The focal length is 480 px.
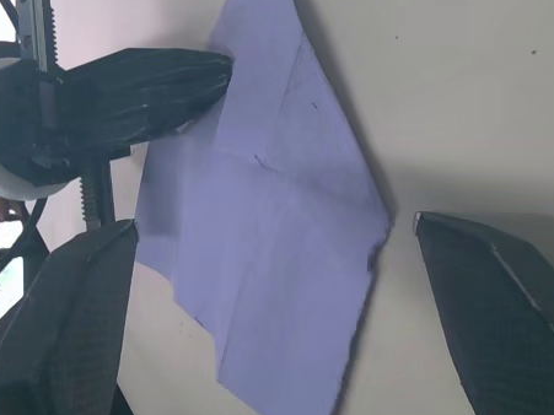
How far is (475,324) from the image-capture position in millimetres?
78

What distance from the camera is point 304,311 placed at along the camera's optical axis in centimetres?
13.2

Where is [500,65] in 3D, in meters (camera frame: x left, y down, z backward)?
(-0.041, -0.026, -0.090)

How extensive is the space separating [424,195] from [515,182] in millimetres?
18

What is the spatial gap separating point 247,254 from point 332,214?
0.141 ft

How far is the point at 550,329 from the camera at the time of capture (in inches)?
2.53

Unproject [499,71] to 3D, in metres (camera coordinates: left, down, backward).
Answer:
(-0.041, -0.025, -0.090)

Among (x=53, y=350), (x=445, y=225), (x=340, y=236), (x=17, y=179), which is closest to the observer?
(x=53, y=350)

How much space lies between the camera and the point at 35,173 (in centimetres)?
18.8

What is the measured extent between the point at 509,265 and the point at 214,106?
123mm

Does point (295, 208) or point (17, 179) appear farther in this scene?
point (17, 179)

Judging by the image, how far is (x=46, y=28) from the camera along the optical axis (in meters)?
0.175

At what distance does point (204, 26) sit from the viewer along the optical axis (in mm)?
183

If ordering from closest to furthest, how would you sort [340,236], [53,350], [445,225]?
[53,350] < [445,225] < [340,236]

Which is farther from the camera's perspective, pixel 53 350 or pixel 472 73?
pixel 472 73

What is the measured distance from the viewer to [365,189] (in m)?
0.113

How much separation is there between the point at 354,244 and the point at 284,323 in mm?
37

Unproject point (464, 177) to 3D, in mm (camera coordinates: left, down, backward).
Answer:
(-37, -6, -96)

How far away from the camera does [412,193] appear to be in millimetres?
105

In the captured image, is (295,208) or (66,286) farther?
(295,208)

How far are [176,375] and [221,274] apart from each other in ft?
0.226

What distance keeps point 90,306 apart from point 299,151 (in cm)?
7.7

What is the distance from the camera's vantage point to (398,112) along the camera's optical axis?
0.107 meters
